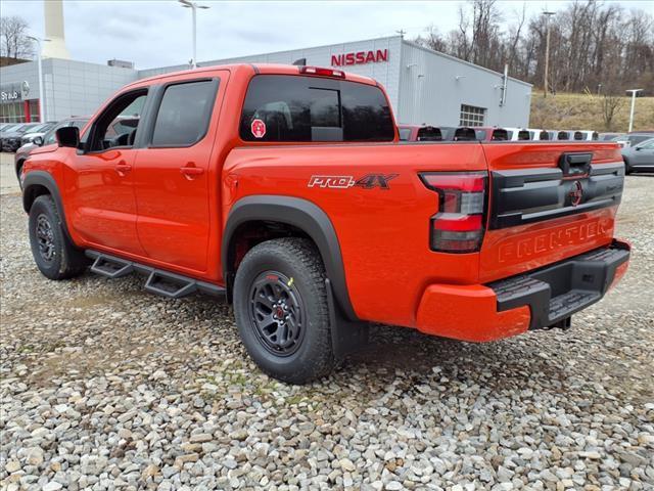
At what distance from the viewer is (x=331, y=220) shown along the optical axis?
9.43 ft

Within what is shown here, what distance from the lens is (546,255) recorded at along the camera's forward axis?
289 centimetres

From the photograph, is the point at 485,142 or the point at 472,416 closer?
the point at 485,142

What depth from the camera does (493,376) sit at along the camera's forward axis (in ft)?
11.3

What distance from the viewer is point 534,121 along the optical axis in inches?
2191

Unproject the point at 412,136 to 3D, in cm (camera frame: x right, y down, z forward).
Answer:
(198, -252, 1290)

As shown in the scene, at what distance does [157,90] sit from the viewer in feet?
13.6

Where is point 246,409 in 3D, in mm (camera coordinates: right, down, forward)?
(-436, 892, 3027)

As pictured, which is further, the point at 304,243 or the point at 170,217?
the point at 170,217

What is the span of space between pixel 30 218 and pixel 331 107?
12.1 feet

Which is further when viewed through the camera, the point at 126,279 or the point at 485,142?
the point at 126,279

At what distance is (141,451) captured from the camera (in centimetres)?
265

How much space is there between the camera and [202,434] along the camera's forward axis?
2785 millimetres

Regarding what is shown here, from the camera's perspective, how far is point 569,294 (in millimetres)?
3070

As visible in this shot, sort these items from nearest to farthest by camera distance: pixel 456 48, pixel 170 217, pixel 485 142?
1. pixel 485 142
2. pixel 170 217
3. pixel 456 48

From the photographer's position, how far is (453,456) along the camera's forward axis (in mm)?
2615

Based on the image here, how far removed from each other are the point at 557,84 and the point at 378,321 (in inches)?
3033

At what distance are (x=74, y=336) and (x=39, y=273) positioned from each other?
88.2 inches

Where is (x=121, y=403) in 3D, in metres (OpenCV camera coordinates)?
(-1.15, 0.88, 3.10)

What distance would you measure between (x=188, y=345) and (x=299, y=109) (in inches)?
72.0

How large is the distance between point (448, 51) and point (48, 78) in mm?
46363

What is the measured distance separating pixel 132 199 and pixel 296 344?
1.96 metres

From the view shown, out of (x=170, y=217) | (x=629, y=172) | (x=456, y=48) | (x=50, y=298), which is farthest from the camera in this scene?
(x=456, y=48)
